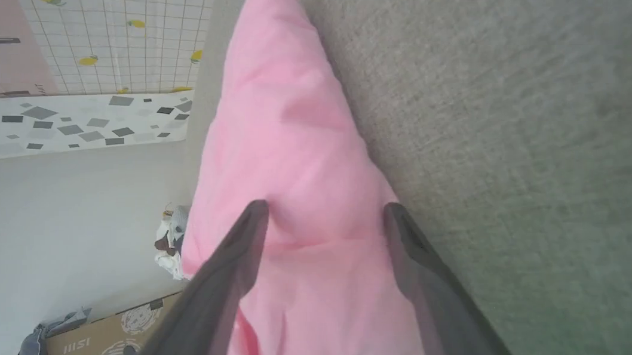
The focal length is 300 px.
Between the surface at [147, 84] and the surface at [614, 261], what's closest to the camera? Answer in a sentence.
Out of the surface at [147, 84] and the surface at [614, 261], closest to the camera is the surface at [614, 261].
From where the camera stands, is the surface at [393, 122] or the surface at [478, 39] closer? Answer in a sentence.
Comparing how far the surface at [393, 122] and the surface at [478, 39] are from the camera, the nearer is the surface at [478, 39].
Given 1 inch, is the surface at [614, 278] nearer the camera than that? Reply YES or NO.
NO
